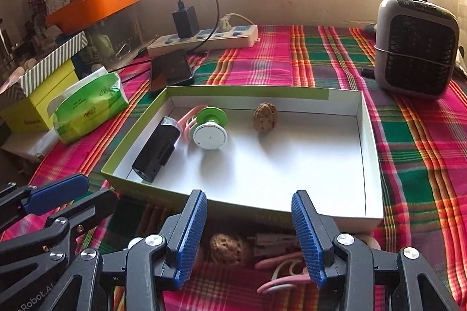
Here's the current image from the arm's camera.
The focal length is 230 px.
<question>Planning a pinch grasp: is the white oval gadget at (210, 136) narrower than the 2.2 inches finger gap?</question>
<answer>Yes.</answer>
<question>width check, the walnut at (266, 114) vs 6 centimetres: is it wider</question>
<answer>No.</answer>
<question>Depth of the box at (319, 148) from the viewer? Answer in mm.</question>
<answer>The box at (319, 148) sits about 219 millimetres away.</answer>
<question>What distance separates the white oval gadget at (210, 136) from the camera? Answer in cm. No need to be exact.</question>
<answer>About 22 centimetres.</answer>
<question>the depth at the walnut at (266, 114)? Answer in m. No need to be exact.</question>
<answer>Its depth is about 0.23 metres.</answer>
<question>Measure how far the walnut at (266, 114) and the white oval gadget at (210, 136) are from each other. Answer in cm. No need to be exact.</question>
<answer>I'd say 6 centimetres.</answer>
